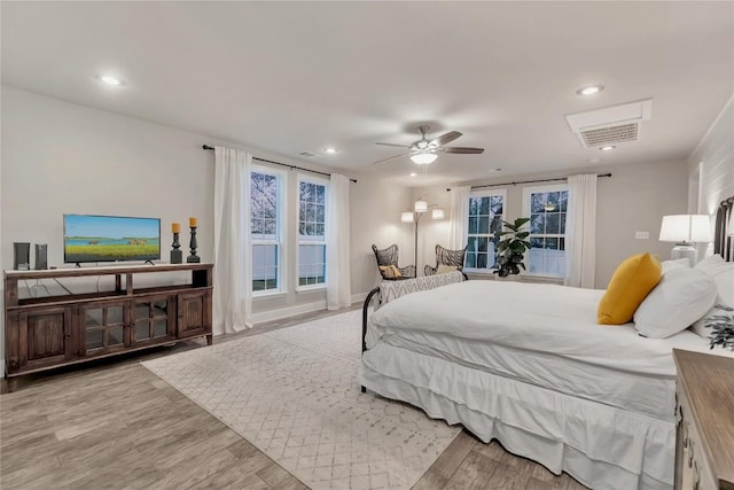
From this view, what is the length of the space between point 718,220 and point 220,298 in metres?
5.31

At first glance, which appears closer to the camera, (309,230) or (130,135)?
(130,135)

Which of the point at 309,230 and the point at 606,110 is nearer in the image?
the point at 606,110

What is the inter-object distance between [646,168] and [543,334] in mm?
5008

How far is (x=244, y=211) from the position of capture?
180 inches

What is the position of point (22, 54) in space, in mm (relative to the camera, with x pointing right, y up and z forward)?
(-2444, 1350, 2363)

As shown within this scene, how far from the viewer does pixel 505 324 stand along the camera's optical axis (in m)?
2.01

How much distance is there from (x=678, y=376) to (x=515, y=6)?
1.86m

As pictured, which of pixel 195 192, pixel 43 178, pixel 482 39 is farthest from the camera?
pixel 195 192

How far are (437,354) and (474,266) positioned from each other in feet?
16.8

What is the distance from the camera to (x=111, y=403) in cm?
248

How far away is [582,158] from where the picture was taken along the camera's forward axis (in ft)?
16.6

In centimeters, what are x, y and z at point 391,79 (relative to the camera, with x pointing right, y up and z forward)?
(20, 131, 264)

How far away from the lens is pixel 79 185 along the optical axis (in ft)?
10.8

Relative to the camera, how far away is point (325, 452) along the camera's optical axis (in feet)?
6.38

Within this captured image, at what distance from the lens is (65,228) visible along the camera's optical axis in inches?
124

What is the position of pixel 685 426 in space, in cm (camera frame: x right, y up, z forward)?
(93, -53, 97)

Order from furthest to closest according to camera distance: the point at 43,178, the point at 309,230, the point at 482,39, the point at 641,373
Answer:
the point at 309,230 → the point at 43,178 → the point at 482,39 → the point at 641,373

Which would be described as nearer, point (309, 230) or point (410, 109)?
point (410, 109)

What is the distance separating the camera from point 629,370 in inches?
63.8

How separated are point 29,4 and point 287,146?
9.37 ft

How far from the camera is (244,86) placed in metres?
2.82

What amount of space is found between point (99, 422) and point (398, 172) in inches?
212
